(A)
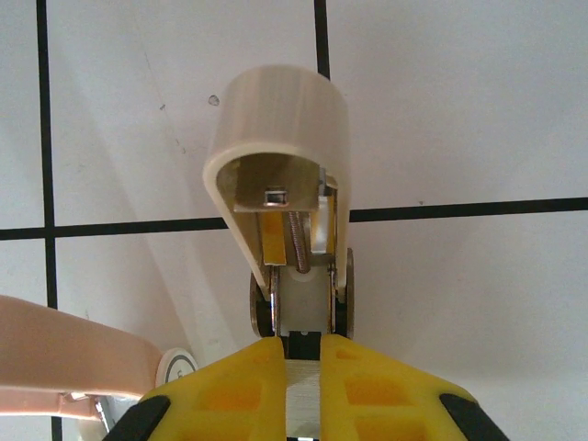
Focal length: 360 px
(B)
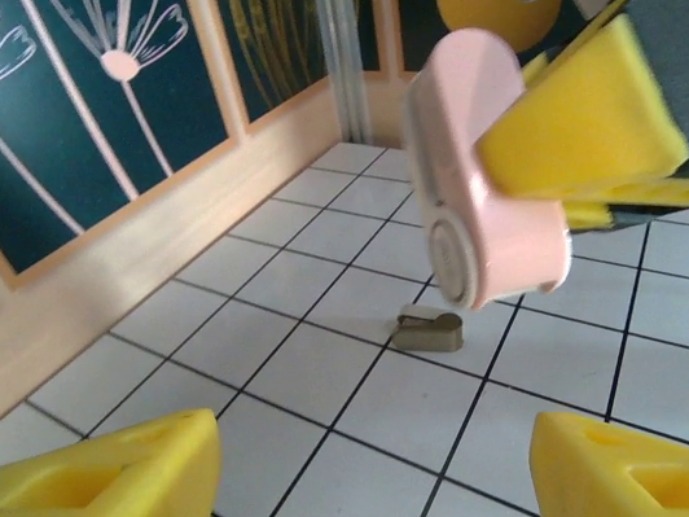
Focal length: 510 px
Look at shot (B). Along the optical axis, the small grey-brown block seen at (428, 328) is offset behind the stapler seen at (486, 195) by 36.4 cm.
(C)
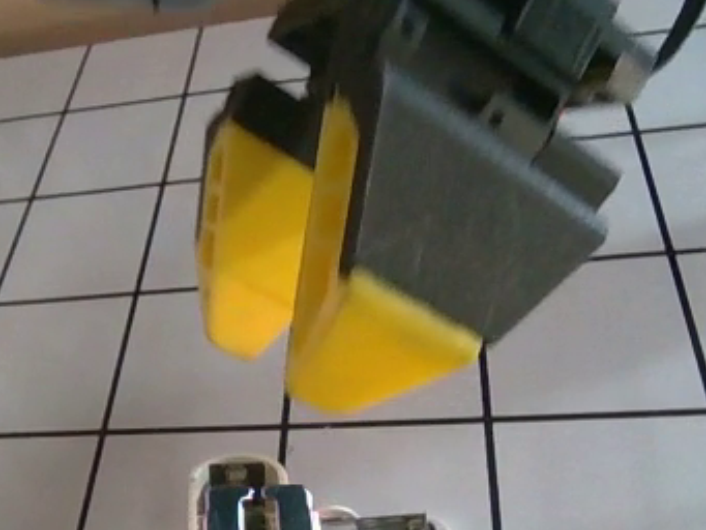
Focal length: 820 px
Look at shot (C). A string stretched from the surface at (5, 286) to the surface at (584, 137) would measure 37.7 cm.
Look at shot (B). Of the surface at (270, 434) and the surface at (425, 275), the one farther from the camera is the surface at (425, 275).
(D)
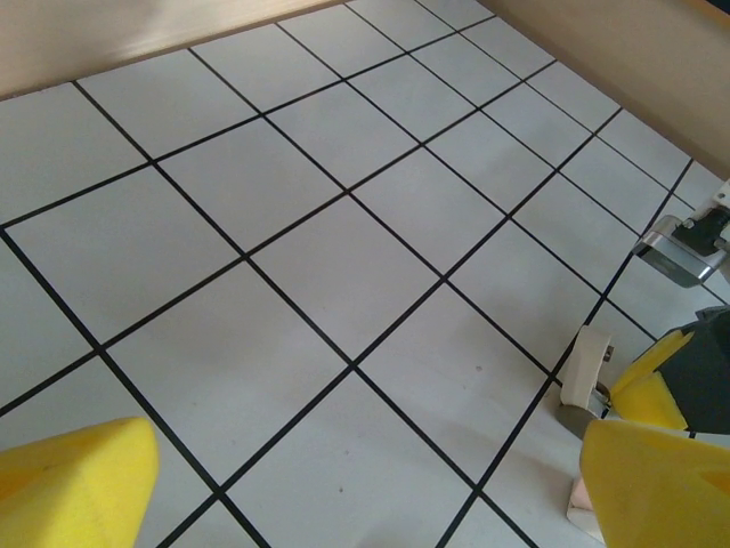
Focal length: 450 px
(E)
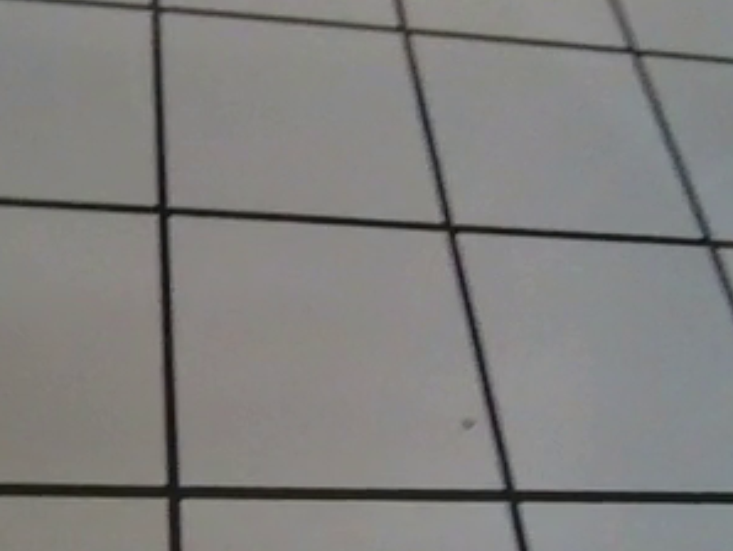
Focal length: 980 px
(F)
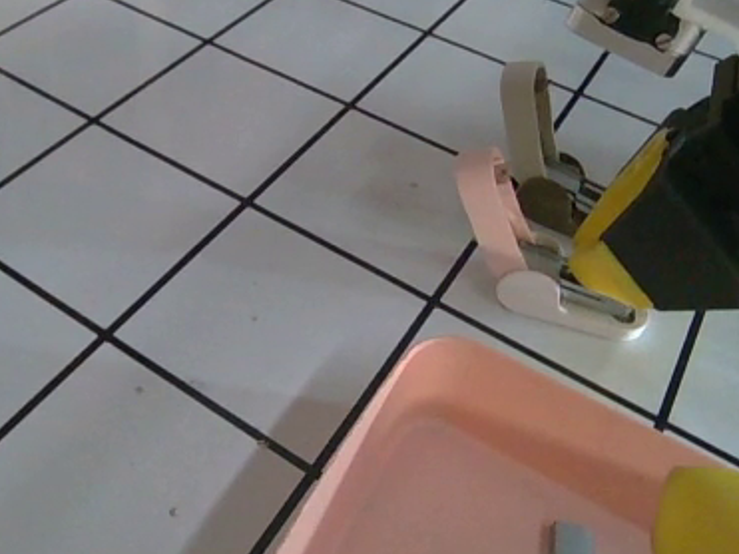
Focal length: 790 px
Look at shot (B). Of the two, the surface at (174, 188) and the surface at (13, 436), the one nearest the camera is the surface at (13, 436).
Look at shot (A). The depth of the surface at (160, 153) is 12.4 cm.
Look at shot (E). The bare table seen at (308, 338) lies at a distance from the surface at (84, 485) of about 8.6 cm.
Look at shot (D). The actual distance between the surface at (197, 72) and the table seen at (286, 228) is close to 17.4 cm.
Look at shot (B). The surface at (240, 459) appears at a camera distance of 42.5 cm.
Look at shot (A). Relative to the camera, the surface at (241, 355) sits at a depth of 8.0 cm.
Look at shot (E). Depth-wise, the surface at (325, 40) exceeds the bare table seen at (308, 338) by 8.5 cm.
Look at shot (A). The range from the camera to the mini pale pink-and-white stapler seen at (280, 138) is 4.8 cm.
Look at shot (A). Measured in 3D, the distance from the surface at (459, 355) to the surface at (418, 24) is 10.6 cm.
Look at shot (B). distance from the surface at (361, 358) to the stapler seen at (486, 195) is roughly 39.4 cm
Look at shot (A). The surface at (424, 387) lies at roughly 6.5 cm from the camera.
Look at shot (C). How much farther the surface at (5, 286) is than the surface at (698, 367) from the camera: 10.3 cm.
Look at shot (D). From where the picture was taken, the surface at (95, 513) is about 7.4 cm away.
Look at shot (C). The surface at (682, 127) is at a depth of 52.8 cm.
